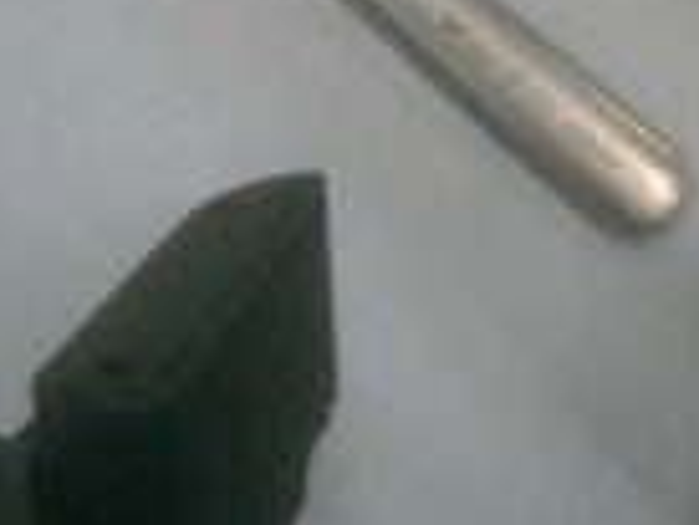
Input: How much distance separates the camera from the point at <232, 119>? A rough figure will do. Say it as you would aloud.
Output: fifteen centimetres
Input: Tell me the distance from the viewpoint to the point at <155, 2>. A rough figure will do. Say it as you would aloud.
Output: fifteen centimetres
Input: Where along the depth axis is the point at <528, 221>, counting from the camera? A rough figure will do. Say it as you would aloud.
Output: fourteen centimetres
Input: Where along the depth axis is the point at <140, 43>, counting from the camera? A rough figure will do. Say it as you would aloud.
Output: fifteen centimetres
